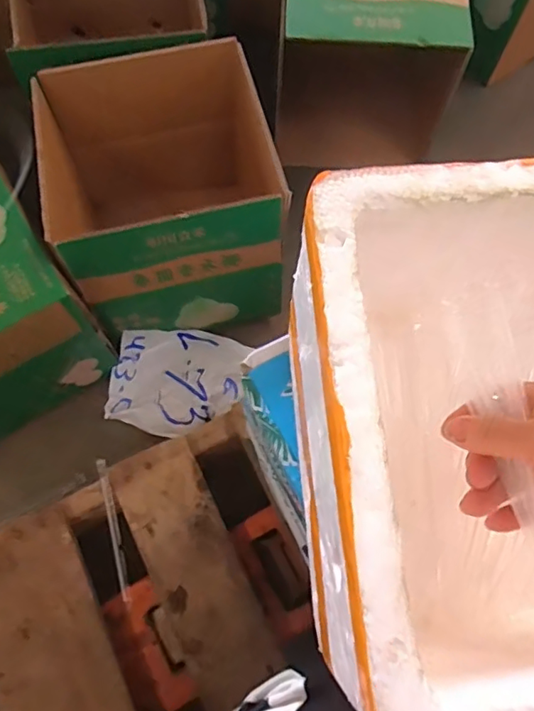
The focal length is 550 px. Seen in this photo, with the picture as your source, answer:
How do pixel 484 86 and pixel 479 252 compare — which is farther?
pixel 484 86

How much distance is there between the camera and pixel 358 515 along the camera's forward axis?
8.95 inches

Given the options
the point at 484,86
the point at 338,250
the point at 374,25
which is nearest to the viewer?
the point at 338,250

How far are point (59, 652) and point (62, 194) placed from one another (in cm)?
55.3

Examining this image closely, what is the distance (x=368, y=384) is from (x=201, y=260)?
519 millimetres

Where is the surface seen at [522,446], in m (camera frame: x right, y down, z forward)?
(0.123, 0.044, 0.267)

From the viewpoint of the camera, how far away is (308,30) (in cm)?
77.5

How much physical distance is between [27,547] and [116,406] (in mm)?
242

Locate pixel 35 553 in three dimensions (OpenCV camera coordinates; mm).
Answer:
(-288, 246, 689)

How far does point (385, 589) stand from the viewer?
0.717 ft

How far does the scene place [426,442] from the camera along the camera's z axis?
1.205ft

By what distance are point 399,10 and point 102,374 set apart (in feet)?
2.268

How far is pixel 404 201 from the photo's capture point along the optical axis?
0.278 m

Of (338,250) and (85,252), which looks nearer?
(338,250)

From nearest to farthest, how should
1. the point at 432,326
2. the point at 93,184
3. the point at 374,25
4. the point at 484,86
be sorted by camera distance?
1. the point at 432,326
2. the point at 374,25
3. the point at 93,184
4. the point at 484,86

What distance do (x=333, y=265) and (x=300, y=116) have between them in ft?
2.904

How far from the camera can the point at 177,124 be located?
2.847ft

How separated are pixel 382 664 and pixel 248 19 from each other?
3.727 ft

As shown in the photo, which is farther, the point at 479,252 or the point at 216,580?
the point at 216,580

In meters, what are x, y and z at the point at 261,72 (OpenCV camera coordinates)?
(-0.011, -0.574, 1.122)

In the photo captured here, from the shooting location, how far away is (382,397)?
38.6 centimetres

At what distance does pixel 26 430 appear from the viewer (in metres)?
0.813

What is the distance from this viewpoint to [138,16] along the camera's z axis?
106.7cm
